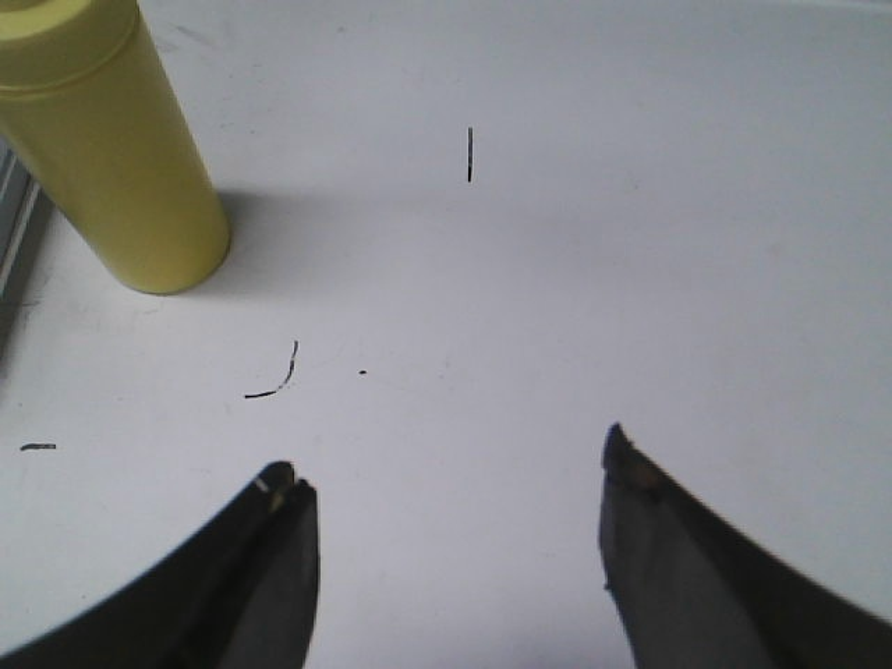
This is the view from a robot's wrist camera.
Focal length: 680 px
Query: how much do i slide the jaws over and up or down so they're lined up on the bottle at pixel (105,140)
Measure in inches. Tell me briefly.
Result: Shift 4.9 inches to the left and 1.7 inches up.
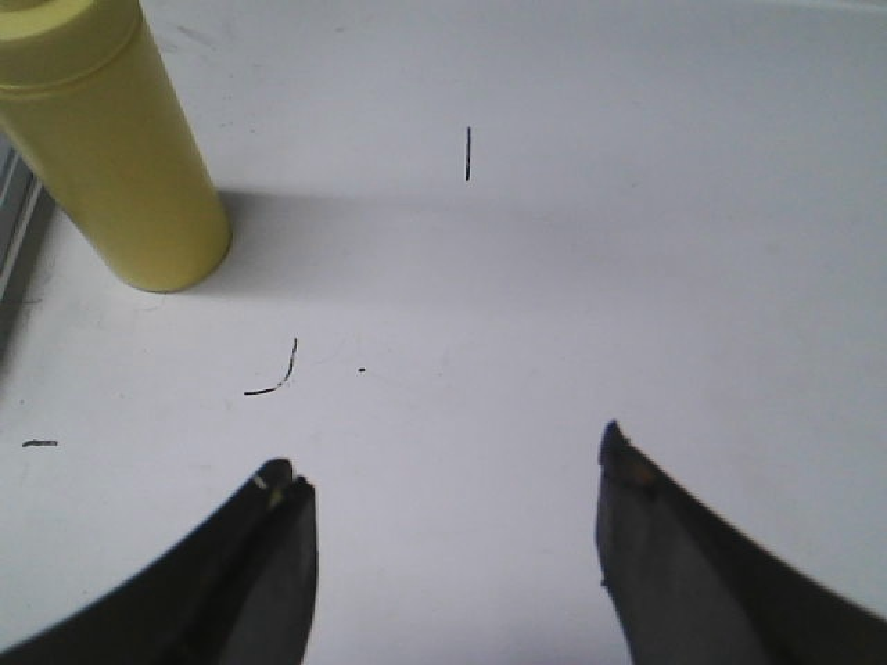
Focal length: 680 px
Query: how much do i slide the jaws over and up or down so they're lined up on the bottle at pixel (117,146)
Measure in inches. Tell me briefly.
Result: Shift 4.8 inches to the left and 1.6 inches up.
